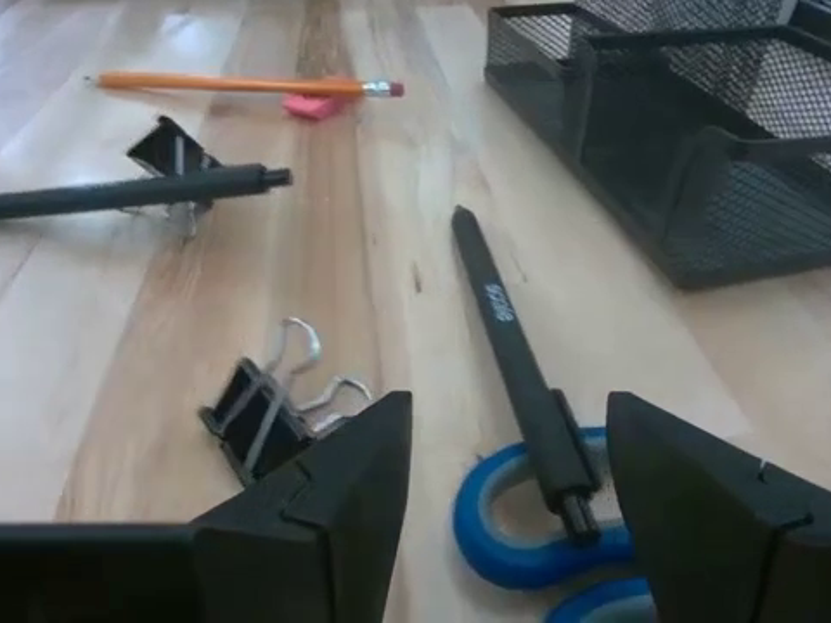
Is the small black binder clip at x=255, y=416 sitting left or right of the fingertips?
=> left
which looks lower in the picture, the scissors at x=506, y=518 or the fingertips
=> The scissors at x=506, y=518
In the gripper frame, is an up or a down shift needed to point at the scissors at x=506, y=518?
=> down
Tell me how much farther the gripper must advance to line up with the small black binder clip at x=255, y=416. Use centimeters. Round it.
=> 2
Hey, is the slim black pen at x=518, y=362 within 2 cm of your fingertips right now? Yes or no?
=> No
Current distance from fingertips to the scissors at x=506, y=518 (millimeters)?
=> 35
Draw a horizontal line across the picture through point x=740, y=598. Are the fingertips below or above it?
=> Above
